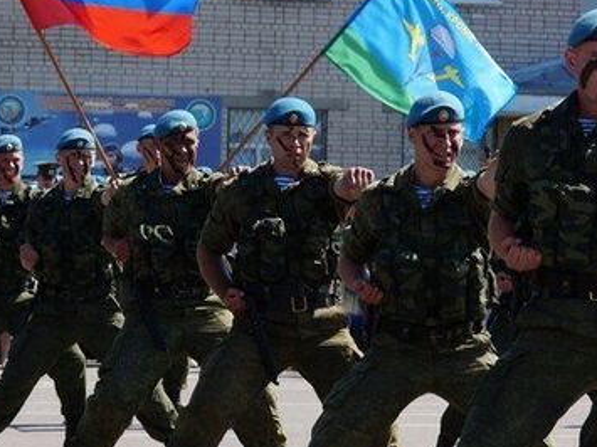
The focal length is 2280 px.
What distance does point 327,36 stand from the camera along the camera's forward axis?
31.9 metres

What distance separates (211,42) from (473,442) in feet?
77.1

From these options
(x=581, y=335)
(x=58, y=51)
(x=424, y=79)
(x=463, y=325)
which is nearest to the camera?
(x=581, y=335)

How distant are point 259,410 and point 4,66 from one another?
19164mm

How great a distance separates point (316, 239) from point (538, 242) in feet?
8.95

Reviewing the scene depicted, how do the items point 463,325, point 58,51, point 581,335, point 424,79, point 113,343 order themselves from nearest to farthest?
point 581,335, point 463,325, point 113,343, point 424,79, point 58,51

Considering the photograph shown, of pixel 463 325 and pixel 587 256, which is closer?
pixel 587 256

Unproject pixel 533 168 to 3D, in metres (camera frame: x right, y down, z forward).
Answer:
(0.84, -0.20, 8.24)

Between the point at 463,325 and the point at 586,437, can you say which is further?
the point at 586,437

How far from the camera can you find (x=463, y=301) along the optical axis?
31.4 feet

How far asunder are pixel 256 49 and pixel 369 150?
215cm

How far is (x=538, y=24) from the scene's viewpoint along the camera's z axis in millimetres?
32964

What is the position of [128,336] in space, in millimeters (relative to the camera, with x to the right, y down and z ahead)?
(-917, 612, 12298)

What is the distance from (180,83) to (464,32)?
1620 centimetres

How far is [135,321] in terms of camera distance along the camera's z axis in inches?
486

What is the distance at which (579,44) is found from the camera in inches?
326

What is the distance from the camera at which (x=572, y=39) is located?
8.32 metres

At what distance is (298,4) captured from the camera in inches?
1251

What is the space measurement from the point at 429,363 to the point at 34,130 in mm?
20865

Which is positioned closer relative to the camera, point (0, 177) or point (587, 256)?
point (587, 256)

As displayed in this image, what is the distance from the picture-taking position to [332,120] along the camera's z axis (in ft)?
105

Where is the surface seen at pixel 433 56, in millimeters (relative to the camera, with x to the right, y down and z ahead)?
(897, -1116, 15325)

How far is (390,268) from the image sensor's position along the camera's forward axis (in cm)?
959
